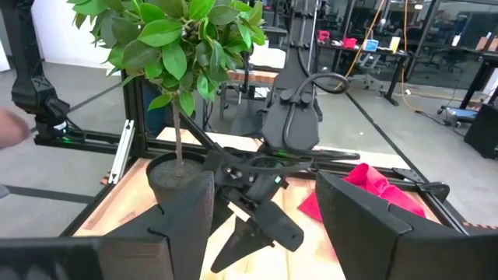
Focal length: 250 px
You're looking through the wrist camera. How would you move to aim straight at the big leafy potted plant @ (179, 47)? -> I'd say 8.4 cm left and 5.4 cm up.
